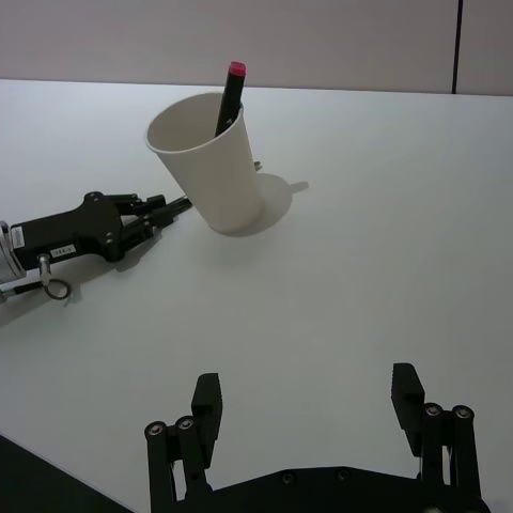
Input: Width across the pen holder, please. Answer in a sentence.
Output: For the pen holder, the width is 7.4 centimeters.
